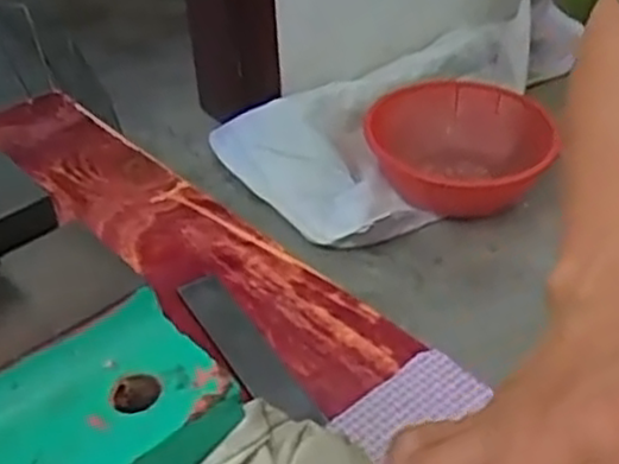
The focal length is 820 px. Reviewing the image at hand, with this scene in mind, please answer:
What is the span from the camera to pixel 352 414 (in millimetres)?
303

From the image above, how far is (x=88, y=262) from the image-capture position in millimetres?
281

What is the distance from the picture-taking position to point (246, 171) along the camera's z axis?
1545 millimetres

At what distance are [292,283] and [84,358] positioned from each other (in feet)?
0.426

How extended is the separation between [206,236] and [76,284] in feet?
0.406

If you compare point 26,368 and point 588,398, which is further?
point 26,368

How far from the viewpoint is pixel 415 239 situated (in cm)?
149.0

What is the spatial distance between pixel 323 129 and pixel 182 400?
55.38 inches

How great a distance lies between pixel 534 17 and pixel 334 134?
68.4cm

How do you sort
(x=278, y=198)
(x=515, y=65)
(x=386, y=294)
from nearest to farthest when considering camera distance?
(x=386, y=294), (x=278, y=198), (x=515, y=65)

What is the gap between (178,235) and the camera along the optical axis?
0.397m

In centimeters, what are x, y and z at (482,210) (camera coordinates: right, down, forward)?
(32.0, -3.9, 150.3)

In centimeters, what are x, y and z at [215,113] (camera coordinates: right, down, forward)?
(-20.4, -26.1, 182.5)

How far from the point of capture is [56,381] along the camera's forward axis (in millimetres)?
252

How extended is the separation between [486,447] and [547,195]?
4.477 ft

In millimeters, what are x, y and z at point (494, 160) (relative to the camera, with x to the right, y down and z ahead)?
(368, -141, 1612)

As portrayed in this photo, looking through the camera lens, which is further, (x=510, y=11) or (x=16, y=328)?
(x=510, y=11)

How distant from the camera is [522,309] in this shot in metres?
1.315

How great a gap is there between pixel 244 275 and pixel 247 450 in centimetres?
12.5

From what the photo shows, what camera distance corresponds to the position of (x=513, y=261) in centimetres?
141.0

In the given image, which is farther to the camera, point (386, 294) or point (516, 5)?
point (516, 5)

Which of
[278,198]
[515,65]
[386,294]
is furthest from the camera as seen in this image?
[515,65]

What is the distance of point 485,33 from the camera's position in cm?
205.7
